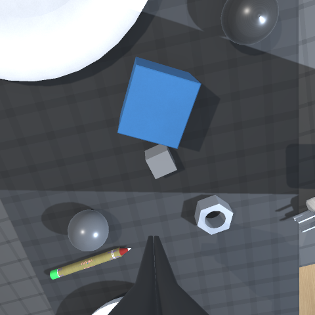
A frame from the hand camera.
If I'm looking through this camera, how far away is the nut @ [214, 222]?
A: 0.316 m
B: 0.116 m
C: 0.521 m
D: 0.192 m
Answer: A: 0.316 m
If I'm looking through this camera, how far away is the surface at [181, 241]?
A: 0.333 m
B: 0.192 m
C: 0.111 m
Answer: A: 0.333 m
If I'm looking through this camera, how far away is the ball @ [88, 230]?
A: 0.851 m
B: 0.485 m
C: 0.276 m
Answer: C: 0.276 m
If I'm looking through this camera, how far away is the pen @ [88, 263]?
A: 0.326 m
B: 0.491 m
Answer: A: 0.326 m
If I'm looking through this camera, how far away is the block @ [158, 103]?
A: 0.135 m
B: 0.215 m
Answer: B: 0.215 m
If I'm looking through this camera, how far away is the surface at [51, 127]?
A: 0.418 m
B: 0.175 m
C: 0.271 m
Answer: C: 0.271 m
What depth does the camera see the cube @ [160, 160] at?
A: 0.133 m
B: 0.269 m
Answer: B: 0.269 m
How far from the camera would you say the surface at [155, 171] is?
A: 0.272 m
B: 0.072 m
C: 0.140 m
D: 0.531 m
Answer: A: 0.272 m
